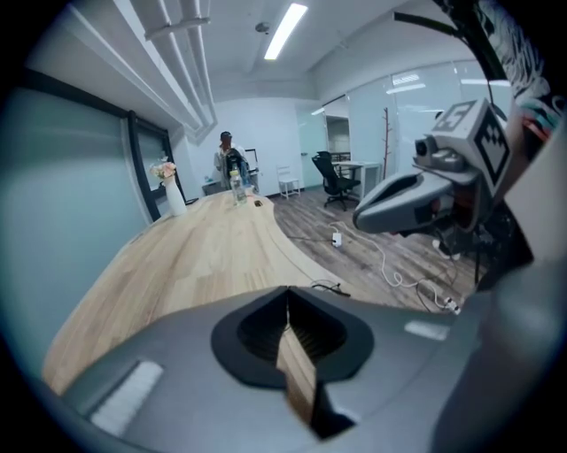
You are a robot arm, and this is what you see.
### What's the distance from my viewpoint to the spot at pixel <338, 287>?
18.5 cm.

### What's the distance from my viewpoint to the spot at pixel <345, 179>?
236.1 cm.

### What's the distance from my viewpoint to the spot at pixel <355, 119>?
228.4 cm.

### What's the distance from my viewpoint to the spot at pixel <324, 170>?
209.0 cm.

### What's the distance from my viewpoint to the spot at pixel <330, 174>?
205.1 cm.

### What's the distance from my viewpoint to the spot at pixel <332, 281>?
19.8 cm.

